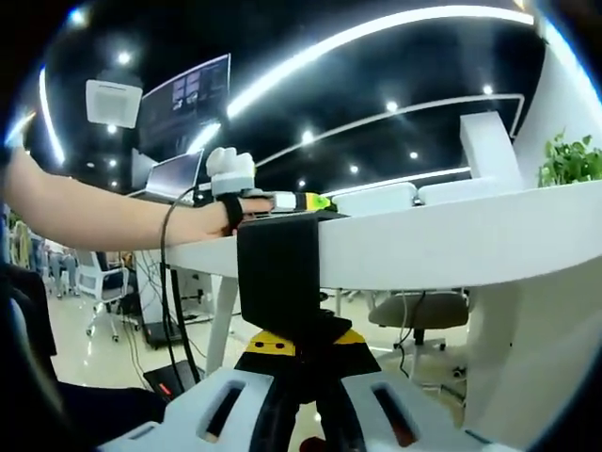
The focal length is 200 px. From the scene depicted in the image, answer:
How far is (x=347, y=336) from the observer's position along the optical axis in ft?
0.277

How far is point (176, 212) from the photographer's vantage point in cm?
21.2

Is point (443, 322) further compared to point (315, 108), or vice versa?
point (315, 108)

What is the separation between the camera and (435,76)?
180.2 cm

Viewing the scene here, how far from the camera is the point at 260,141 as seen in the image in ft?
12.335

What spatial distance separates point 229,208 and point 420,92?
3.347 metres

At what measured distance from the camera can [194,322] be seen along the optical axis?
1.685 meters

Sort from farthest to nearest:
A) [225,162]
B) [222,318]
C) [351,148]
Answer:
[351,148], [222,318], [225,162]

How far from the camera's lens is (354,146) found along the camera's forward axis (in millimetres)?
4012

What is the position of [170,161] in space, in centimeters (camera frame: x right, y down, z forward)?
(-65.4, -30.5, 71.7)

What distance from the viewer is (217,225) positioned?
24.2cm

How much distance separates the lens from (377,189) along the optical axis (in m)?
0.926

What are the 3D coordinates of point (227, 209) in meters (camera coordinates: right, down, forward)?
(-0.112, -0.023, 0.247)

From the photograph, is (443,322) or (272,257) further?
(443,322)

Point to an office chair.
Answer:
(419, 311)

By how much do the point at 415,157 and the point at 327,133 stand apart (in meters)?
2.339

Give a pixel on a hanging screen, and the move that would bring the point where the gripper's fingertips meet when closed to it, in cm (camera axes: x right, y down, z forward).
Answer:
(183, 94), offset (-60.4, -67.0, 49.7)

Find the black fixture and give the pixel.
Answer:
[279,271]

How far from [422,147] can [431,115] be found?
1086 mm

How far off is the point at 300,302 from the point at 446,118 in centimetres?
410.8
